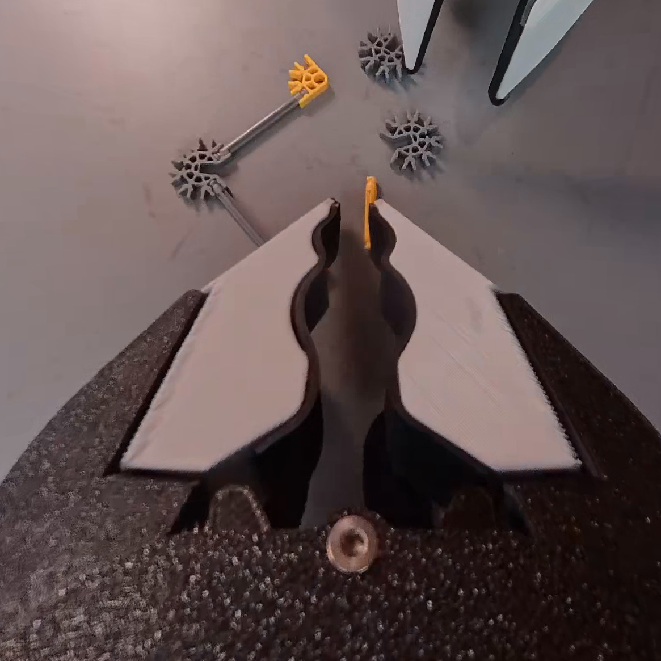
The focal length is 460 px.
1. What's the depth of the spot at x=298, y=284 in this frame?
From where the picture was taken, the spot at x=298, y=284 is about 99 mm away.
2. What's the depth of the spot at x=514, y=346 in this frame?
From where the picture was taken, the spot at x=514, y=346 is about 83 mm away.
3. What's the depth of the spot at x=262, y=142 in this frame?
From where the picture was taken, the spot at x=262, y=142 is about 158 mm away.
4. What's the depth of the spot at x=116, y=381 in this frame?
From where the picture was taken, the spot at x=116, y=381 is about 81 mm away.
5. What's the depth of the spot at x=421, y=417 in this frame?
From where the picture was taken, the spot at x=421, y=417 is about 73 mm away.
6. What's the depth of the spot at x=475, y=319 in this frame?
From where the picture was taken, the spot at x=475, y=319 is about 89 mm away.
